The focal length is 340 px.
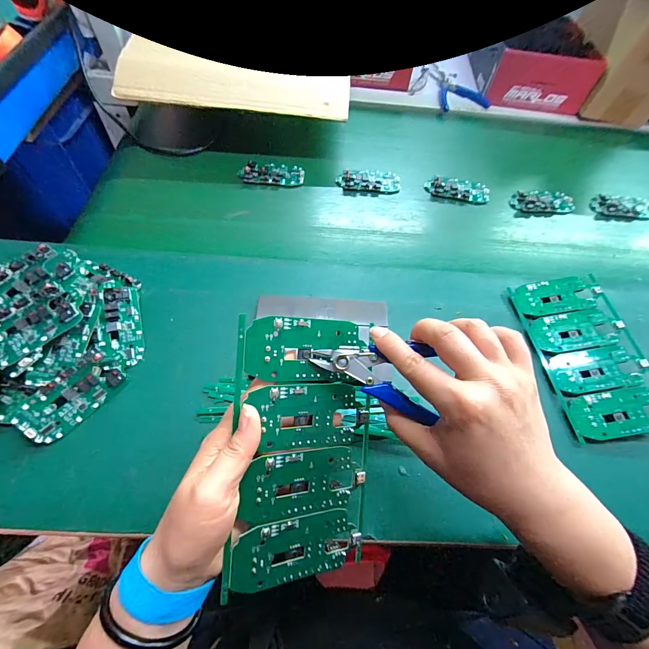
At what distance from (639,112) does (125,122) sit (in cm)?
93.3

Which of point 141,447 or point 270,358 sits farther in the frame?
point 141,447

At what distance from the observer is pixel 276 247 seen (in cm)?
44.4

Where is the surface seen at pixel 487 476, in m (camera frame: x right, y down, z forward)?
(0.093, 0.087, 0.192)

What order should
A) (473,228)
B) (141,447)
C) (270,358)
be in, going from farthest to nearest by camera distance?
(473,228) > (141,447) > (270,358)

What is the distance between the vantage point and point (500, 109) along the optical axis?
0.637 meters

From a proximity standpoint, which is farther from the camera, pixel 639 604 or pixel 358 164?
pixel 358 164

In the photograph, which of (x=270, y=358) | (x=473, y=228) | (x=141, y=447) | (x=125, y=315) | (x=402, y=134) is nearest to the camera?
(x=270, y=358)

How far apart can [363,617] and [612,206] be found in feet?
2.099

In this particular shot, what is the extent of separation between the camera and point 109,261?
0.402m

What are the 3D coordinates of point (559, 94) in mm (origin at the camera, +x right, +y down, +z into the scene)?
(426, -417, 610)

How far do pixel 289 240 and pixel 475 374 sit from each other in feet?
1.060

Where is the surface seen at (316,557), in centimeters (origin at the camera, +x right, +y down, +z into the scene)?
(-0.6, 17.4, 25.2)

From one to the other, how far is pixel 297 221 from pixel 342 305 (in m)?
0.157

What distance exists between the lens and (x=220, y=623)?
366 mm

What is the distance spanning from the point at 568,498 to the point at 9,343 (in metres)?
0.456

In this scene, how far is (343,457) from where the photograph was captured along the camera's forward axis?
0.858 feet

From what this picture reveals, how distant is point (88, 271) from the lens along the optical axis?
1.276 feet

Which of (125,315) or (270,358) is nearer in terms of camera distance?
(270,358)

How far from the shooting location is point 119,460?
1.010ft

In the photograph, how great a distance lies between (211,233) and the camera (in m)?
0.451

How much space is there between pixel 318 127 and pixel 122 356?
0.472 m

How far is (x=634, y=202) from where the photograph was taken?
0.521m
